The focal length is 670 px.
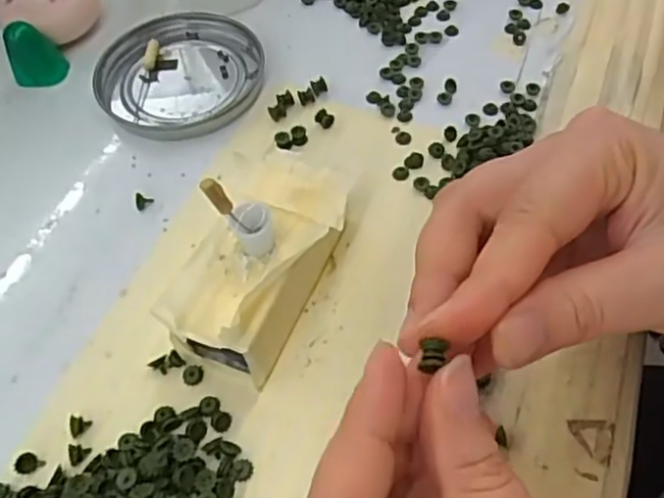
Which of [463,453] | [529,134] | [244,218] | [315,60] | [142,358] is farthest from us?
[315,60]

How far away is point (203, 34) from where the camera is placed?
360 millimetres

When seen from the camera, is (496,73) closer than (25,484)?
No

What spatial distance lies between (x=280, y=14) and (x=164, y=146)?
0.343 feet

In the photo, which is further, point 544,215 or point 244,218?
point 244,218

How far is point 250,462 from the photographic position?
0.242 metres

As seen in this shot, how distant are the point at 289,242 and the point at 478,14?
0.613ft

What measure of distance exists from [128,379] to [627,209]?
7.28 inches

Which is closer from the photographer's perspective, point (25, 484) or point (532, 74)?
point (25, 484)

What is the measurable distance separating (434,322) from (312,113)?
0.180m

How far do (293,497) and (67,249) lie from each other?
0.463 ft

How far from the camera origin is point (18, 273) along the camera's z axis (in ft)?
0.956

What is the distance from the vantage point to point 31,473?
0.247m

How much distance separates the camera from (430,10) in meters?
0.355

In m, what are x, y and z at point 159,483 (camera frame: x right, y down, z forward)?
(-0.054, 0.075, 0.230)

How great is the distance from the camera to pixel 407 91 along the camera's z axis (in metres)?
0.323

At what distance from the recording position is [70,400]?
26.0 cm

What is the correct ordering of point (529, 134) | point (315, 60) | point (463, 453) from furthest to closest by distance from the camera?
1. point (315, 60)
2. point (529, 134)
3. point (463, 453)

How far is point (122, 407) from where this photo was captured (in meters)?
0.256

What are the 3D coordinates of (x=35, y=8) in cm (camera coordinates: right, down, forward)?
(-14.6, -12.0, 35.0)

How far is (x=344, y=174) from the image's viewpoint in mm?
263

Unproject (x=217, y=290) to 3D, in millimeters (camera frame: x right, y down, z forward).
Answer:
(-39, 14, 241)

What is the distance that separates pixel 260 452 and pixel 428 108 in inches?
6.77
